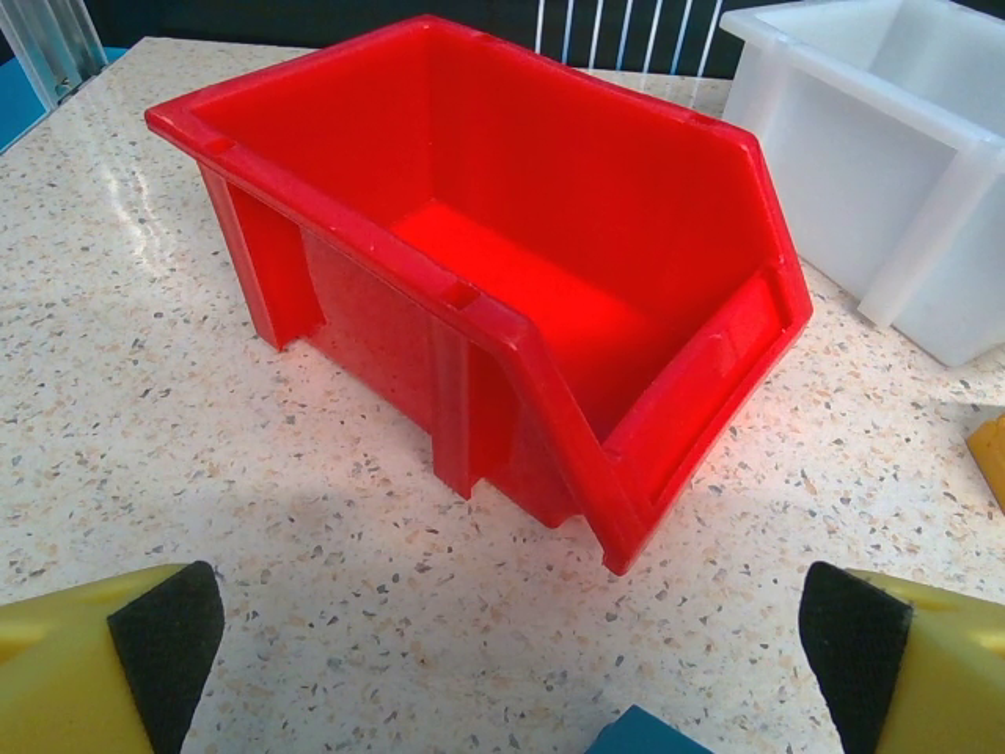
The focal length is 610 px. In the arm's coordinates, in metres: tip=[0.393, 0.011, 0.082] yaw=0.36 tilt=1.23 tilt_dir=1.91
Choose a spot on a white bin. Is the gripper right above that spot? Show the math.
White bin: pixel (870, 101)
Where the gripper would land: (490, 726)
Gap right in the image: about 0.128 m
Gap up in the image: about 0.185 m
Image right, in the arm's axes = (cos(yaw), sin(yaw)) = (cos(0.36), sin(0.36)) = (0.936, 0.352)
Image up, in the arm's axes = (-sin(yaw), cos(yaw)) = (-0.352, 0.936)
Move = gap right * image right + gap up * image up = 0.128 * (0.936, 0.352) + 0.185 * (-0.352, 0.936) = (0.055, 0.218) m
Goal = tip + move = (0.393, 0.011) + (0.055, 0.218) = (0.448, 0.229) m
Distance to move = sqrt(0.055^2 + 0.218^2) = 0.225 m
Lined up (within 0.02 m)? 0.225 >= 0.02, so no
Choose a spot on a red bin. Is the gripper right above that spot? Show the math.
Red bin: pixel (542, 252)
Where the gripper would land: (490, 726)
Gap right in the image: about 0.017 m
Gap up in the image: about 0.178 m
Image right, in the arm's axes = (cos(yaw), sin(yaw)) = (cos(0.36), sin(0.36)) = (0.936, 0.352)
Image up, in the arm's axes = (-sin(yaw), cos(yaw)) = (-0.352, 0.936)
Move = gap right * image right + gap up * image up = 0.017 * (0.936, 0.352) + 0.178 * (-0.352, 0.936) = (-0.047, 0.173) m
Goal = tip + move = (0.393, 0.011) + (-0.047, 0.173) = (0.346, 0.184) m
Distance to move = sqrt((-0.047)^2 + 0.173^2) = 0.179 m
Lined up (within 0.02 m)? 0.179 >= 0.02, so no
